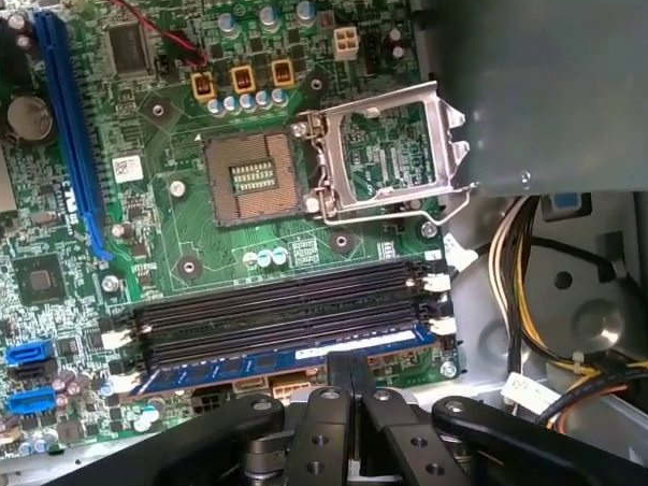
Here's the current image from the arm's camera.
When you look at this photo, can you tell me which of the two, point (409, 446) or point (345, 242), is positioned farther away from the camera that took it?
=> point (345, 242)
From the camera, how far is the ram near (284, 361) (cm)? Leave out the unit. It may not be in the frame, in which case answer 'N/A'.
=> 18.7
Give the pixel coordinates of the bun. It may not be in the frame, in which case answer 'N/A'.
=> N/A
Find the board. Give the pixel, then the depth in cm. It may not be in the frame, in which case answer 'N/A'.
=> (188, 180), 20.2cm
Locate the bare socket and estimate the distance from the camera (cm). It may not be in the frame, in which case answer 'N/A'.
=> (253, 177), 20.2cm
